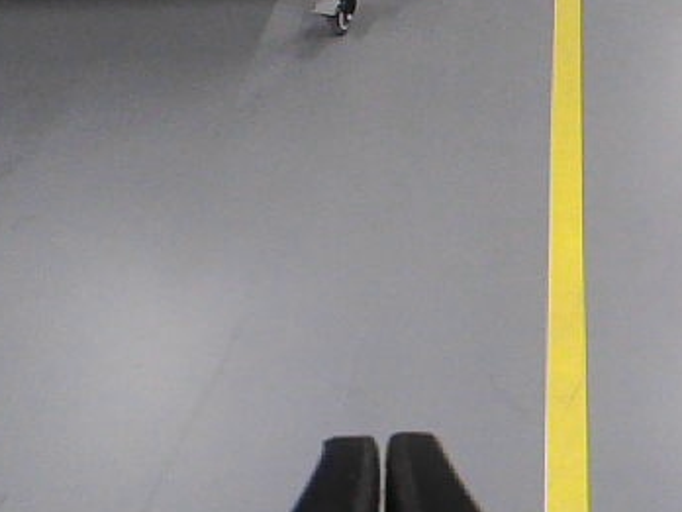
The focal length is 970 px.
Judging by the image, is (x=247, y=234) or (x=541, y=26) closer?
(x=247, y=234)

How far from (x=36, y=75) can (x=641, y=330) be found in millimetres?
1427

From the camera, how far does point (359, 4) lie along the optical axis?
7.118 ft

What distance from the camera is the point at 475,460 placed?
1.285m

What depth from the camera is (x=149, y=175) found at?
6.035 ft

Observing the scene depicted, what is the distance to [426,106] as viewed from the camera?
6.113 feet

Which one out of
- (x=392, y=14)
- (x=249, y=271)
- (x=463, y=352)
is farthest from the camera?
(x=392, y=14)

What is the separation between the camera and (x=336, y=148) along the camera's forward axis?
181.1 centimetres

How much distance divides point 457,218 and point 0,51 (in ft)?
4.013

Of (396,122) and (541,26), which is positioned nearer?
(396,122)

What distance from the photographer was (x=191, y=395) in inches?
56.74

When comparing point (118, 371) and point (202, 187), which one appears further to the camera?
point (202, 187)

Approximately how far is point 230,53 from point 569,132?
0.772 meters

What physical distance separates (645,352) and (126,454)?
749 mm

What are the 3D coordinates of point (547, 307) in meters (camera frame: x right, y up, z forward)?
(0.312, -0.077, 1.452)

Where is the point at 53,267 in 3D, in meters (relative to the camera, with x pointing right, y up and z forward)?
(-0.492, -0.021, 1.691)

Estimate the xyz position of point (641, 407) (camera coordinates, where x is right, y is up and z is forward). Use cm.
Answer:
(40.8, -20.5, 130.4)

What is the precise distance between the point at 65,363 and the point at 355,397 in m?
0.469

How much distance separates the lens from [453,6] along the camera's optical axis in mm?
2111

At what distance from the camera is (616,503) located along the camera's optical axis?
1.207 meters

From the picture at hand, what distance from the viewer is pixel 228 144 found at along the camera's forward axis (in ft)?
6.141

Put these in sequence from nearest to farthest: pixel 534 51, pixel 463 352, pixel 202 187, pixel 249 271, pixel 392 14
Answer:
pixel 463 352, pixel 249 271, pixel 202 187, pixel 534 51, pixel 392 14

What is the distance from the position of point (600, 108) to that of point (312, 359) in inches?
29.53
